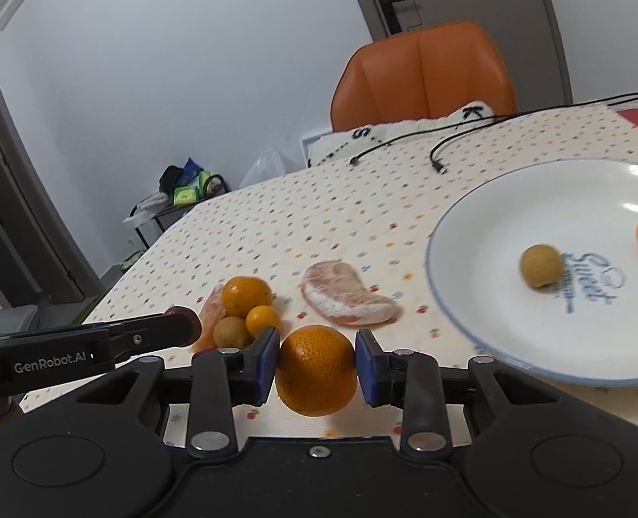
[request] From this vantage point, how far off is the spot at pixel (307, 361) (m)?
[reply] The depth is 0.124 meters.
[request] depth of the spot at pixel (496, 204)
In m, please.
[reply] Somewhere near 0.243 meters.
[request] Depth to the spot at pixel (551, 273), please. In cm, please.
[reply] Somewhere near 18.0 centimeters.
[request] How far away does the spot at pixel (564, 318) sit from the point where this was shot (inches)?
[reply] Close to 6.6 inches.
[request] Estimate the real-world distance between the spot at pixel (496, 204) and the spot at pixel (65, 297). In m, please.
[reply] Roughly 3.330 meters.
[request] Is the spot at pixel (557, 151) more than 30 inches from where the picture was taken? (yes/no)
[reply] No.
